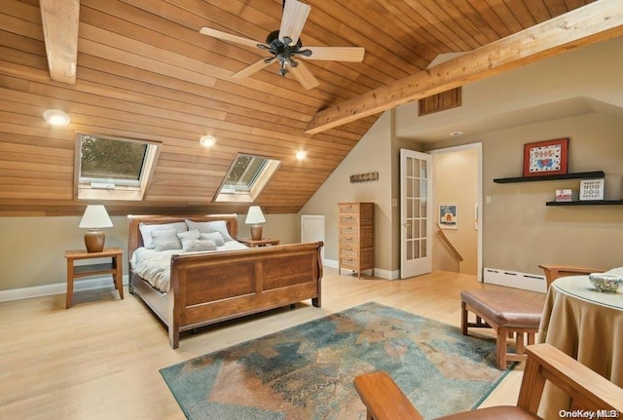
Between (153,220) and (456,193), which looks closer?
(153,220)

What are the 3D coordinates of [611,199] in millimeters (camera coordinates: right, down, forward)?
(3641, -130, 3607)

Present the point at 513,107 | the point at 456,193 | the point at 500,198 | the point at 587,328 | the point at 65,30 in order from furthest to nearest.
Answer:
the point at 456,193
the point at 500,198
the point at 513,107
the point at 65,30
the point at 587,328

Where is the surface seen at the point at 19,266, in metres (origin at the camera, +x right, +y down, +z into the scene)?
(-3.83, 0.74, 3.91)

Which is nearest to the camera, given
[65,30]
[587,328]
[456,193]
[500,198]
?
[587,328]

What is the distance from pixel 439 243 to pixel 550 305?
513 centimetres

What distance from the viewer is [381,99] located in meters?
3.61

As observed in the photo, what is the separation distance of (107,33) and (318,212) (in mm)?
4505

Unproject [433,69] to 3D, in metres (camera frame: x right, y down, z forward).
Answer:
(1.27, -1.45, 3.08)

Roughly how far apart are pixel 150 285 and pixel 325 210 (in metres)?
3.64

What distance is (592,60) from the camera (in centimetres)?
313

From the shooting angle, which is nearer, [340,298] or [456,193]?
[340,298]

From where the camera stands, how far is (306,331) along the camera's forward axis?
9.37ft

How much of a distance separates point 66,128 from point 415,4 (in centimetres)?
388

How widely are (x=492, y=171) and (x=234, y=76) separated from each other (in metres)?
4.06

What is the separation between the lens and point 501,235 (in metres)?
4.54

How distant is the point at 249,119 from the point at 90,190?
2451 millimetres

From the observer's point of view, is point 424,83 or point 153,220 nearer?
point 424,83

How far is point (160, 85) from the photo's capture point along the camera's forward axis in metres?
3.15

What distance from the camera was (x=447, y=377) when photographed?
210 cm

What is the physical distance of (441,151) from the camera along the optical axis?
17.3ft

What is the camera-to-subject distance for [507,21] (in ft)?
11.1

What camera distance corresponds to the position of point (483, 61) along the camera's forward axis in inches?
106
